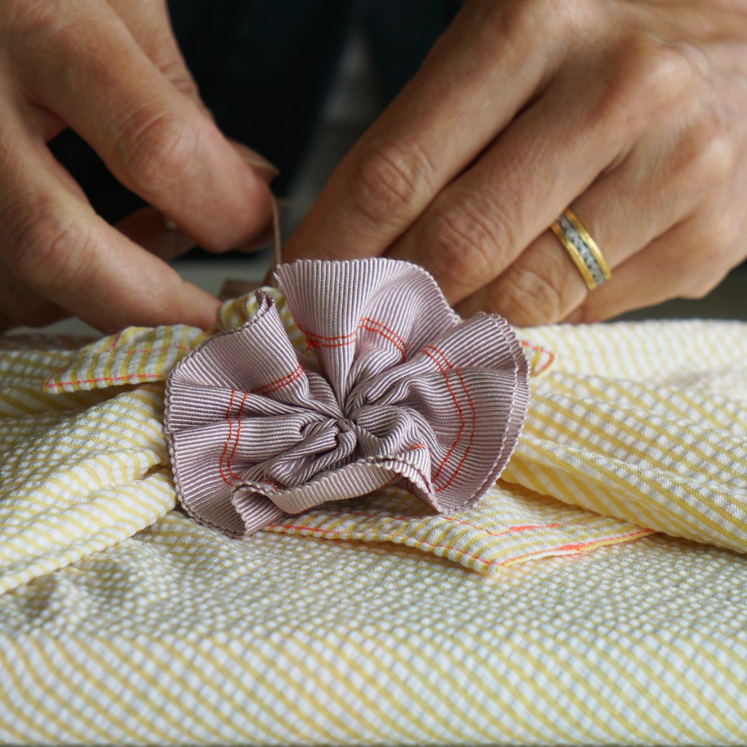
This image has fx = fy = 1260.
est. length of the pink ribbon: 72 millimetres
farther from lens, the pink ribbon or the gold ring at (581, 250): the gold ring
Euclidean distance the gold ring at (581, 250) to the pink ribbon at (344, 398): 92 millimetres
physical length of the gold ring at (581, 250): 20 millimetres
